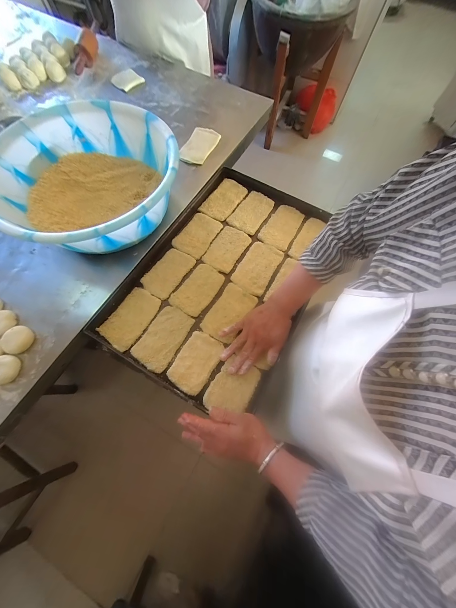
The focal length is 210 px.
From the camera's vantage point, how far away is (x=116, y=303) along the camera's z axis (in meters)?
0.509

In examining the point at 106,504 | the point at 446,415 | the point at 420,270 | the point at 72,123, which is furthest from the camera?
the point at 106,504

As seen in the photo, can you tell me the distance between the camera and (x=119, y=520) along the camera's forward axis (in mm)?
1129

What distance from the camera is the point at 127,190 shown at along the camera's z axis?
57.2 centimetres

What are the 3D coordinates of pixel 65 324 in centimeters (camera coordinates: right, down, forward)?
(-35.8, 4.4, 46.4)

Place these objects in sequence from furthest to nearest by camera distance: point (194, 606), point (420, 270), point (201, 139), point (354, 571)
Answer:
1. point (194, 606)
2. point (201, 139)
3. point (354, 571)
4. point (420, 270)

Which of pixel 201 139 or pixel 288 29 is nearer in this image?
pixel 201 139

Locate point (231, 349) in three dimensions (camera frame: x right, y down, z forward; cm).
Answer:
(0.9, 10.3, 47.0)

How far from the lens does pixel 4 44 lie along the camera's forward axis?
822mm

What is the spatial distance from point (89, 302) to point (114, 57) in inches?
38.58

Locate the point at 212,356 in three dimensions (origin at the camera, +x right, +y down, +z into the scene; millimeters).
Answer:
(-35, 119, 481)

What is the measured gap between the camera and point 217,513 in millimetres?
1274

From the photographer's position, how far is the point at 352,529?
27.5cm

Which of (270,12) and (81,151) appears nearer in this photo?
(81,151)

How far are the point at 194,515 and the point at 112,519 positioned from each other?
44.7 cm

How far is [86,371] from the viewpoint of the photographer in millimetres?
1202

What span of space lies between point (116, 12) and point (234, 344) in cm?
119.1

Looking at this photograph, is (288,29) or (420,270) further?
(288,29)

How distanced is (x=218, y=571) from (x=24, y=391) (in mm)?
1398

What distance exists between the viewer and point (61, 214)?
52.4 centimetres

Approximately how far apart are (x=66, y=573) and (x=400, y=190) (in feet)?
5.658

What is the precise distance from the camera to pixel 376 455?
0.203 m

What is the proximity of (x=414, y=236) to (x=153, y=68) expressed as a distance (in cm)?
109.9
